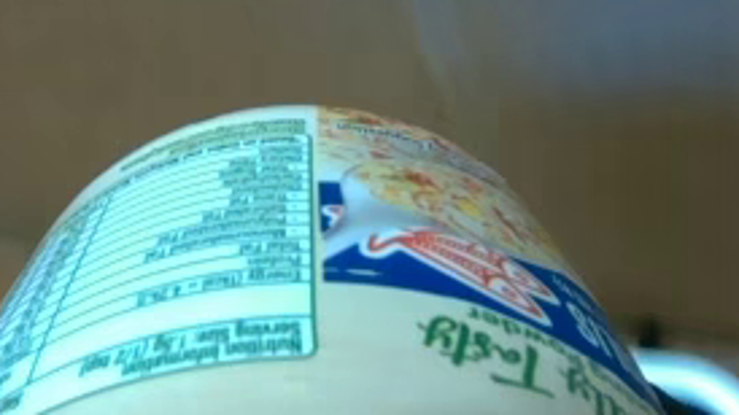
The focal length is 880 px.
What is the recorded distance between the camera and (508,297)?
0.248ft

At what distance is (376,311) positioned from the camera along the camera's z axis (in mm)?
69

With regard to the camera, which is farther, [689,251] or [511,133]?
[689,251]

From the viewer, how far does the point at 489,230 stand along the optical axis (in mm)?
85

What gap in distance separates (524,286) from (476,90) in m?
0.161

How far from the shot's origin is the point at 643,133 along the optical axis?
0.230 metres

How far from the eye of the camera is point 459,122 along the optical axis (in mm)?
249

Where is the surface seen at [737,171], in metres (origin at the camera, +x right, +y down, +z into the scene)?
(0.095, -0.010, 0.232)

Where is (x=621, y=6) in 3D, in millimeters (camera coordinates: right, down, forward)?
(56, -45, 194)

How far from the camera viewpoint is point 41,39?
10.97 inches

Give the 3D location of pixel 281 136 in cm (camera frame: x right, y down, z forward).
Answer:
(-0.9, -0.8, 9.0)

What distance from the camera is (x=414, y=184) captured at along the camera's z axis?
0.087 m

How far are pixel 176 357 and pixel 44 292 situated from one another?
21 mm

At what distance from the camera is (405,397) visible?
6.2 centimetres

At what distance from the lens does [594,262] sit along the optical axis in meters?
0.292

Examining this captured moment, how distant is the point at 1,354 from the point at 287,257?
0.026m

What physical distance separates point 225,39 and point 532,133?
0.091 m

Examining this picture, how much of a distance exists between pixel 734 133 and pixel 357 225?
0.170 m

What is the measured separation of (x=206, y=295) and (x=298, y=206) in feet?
0.045
